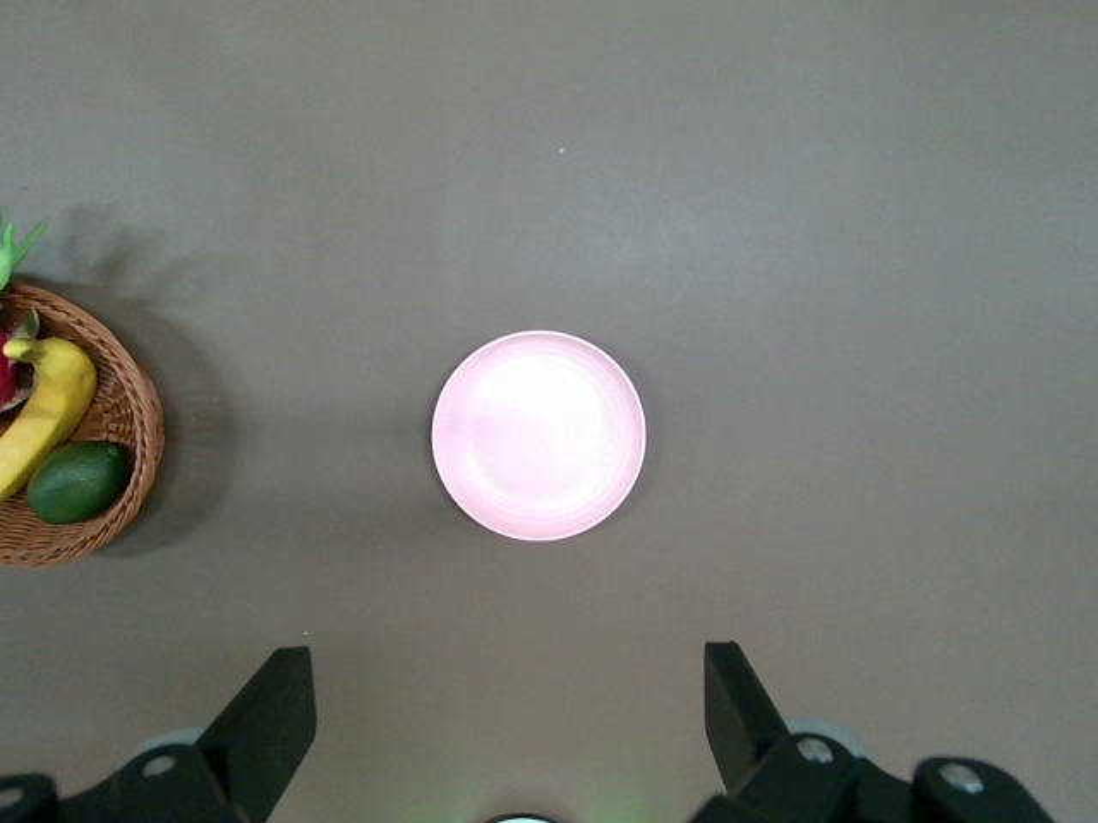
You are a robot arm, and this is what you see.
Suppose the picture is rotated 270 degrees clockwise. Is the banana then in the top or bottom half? Bottom.
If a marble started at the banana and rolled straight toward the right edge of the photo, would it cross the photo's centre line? Yes.
